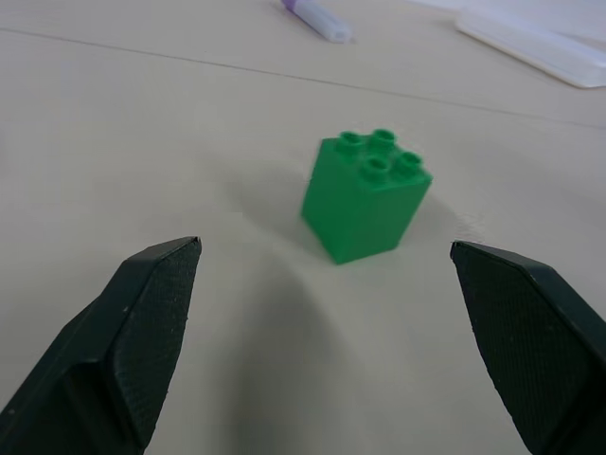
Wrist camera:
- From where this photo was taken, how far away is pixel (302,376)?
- approximately 10.8 cm
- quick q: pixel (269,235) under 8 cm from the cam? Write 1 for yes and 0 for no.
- 0
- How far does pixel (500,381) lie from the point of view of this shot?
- approximately 7.6 cm
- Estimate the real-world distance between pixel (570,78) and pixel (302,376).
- approximately 47.4 cm
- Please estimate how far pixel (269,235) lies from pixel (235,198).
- approximately 2.5 cm
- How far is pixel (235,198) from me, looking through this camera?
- approximately 16.0 cm
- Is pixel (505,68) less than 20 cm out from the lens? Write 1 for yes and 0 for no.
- 0
